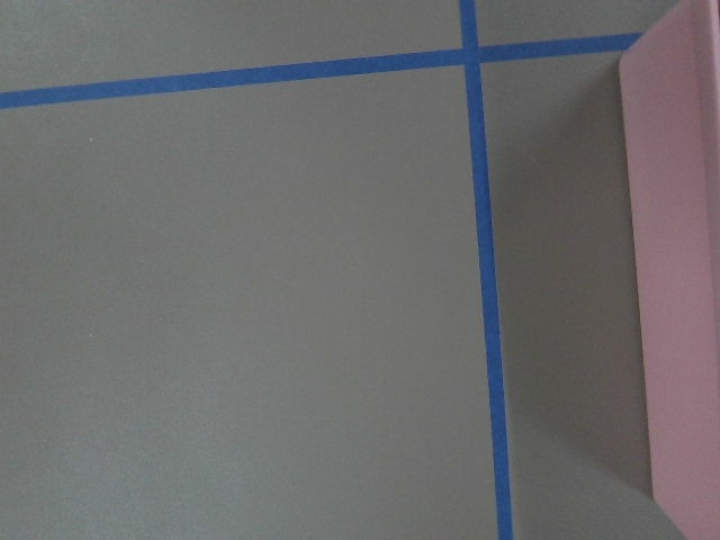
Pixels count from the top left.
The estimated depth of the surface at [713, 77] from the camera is 232 mm.
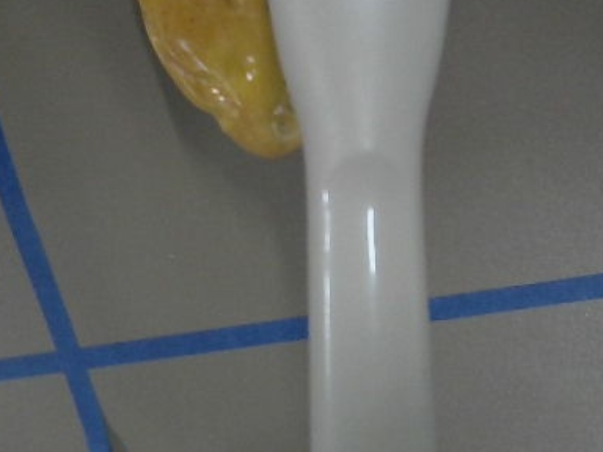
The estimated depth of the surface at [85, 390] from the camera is 305 mm.
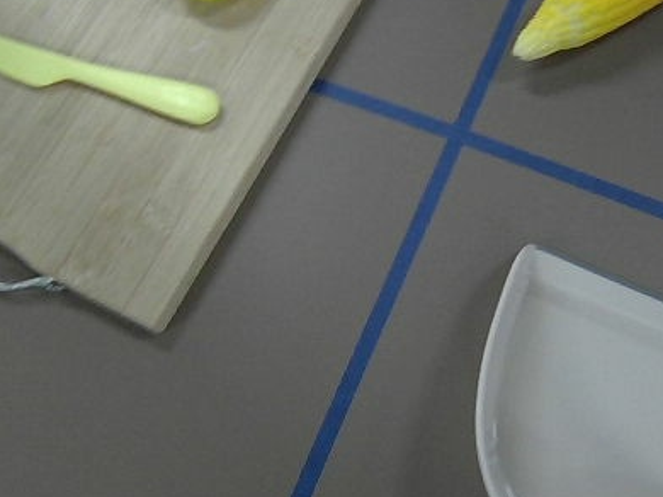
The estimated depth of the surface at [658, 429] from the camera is 406 mm.
